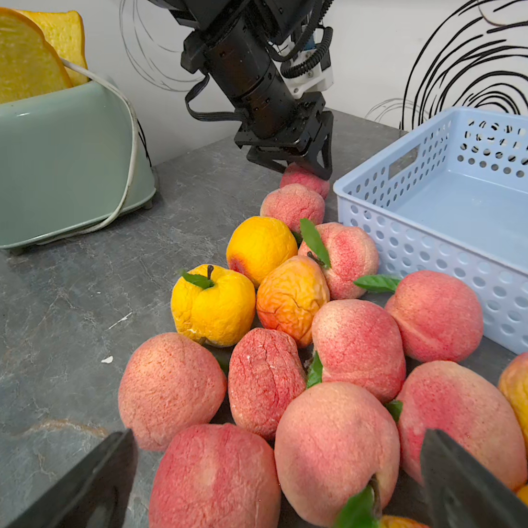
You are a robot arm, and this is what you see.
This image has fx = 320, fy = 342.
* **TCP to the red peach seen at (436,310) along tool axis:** 0.122 m
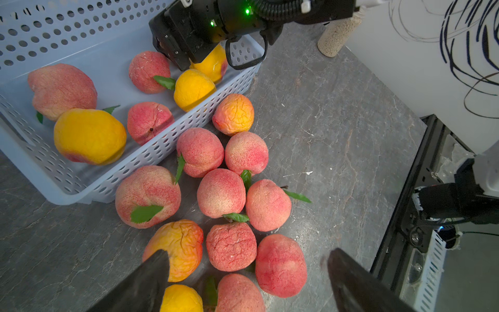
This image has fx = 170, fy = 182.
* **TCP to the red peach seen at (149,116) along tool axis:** 0.179 m
